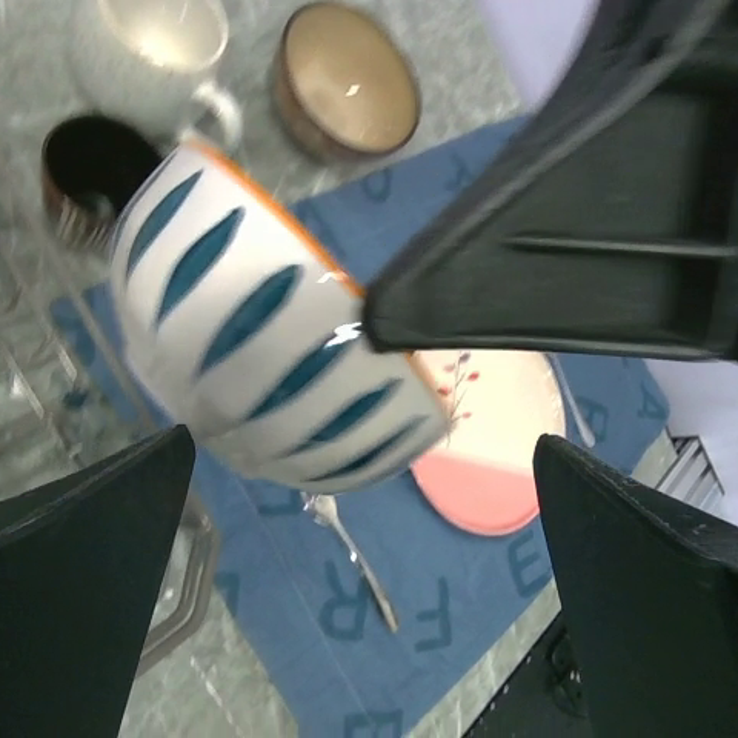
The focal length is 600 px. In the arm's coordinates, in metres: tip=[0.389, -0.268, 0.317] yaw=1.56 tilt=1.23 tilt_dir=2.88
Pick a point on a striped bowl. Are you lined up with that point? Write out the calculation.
Striped bowl: pixel (265, 329)
Going straight down, the gripper lands at: (360, 444)
Offset right in the picture ≈ -0.032 m
Offset up in the picture ≈ 0.020 m
Picture right, in the arm's axes = (cos(yaw), sin(yaw)) = (cos(1.56), sin(1.56)) = (0.011, 1.000)
Picture up, in the arm's axes = (-sin(yaw), cos(yaw)) = (-1.000, 0.011)
Move = offset right * picture right + offset up * picture up = -0.032 * (0.011, 1.000) + 0.020 * (-1.000, 0.011) = (-0.020, -0.032) m
New position = tip + move = (0.389, -0.268) + (-0.020, -0.032) = (0.369, -0.300) m
Length of the move = sqrt((-0.020)^2 + (-0.032)^2) = 0.038 m
Lined up (within 0.02 m)? 0.038 >= 0.02, so no
